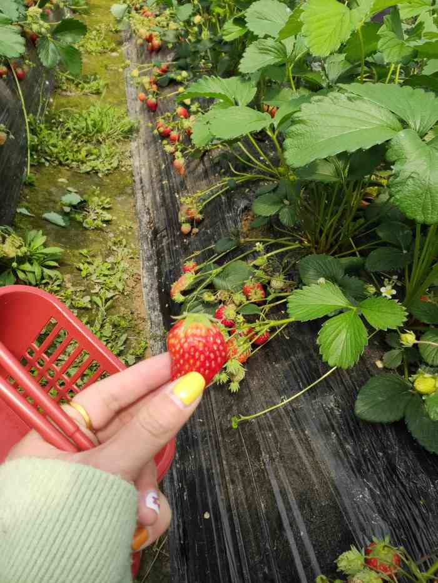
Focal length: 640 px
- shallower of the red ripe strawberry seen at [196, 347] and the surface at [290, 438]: the red ripe strawberry seen at [196, 347]
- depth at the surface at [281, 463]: 0.55 m
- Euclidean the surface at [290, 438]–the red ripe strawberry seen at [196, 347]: 0.20 m
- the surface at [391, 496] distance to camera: 0.51 m
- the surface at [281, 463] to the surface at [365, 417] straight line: 0.08 m
